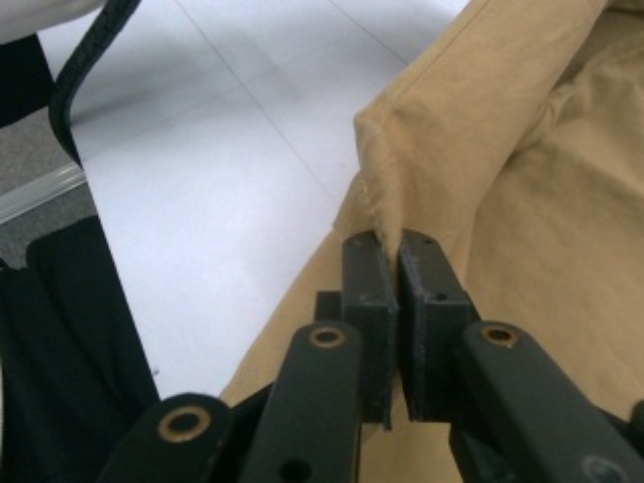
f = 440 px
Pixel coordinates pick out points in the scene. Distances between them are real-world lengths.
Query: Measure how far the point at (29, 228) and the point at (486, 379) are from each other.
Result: 126.0 centimeters
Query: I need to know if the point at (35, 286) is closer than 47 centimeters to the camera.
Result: yes
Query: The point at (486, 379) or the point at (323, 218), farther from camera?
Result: the point at (323, 218)
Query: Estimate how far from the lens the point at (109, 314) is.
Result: 29.8 centimeters
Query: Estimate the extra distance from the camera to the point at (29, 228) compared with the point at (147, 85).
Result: 79.0 centimeters
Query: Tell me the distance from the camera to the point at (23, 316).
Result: 29.4 centimeters
